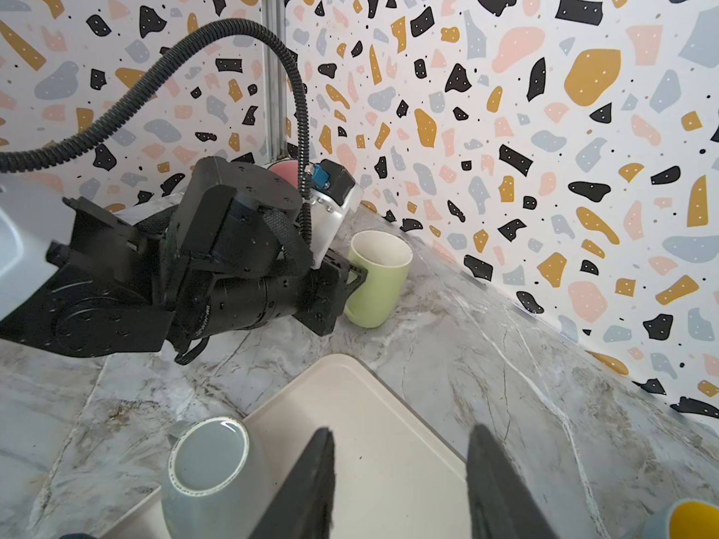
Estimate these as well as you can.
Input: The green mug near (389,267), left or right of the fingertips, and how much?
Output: Left by 0.018 m.
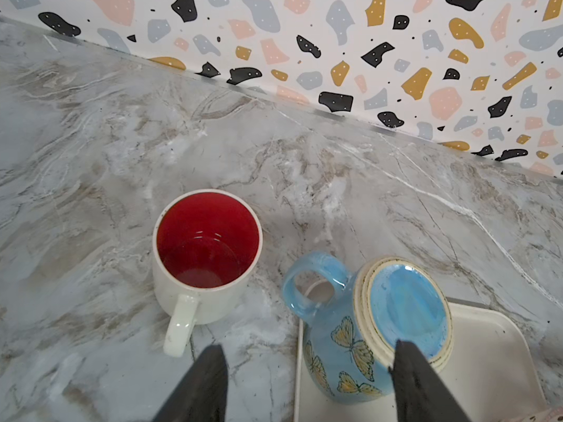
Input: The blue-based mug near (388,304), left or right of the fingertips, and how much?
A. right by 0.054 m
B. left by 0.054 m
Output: A
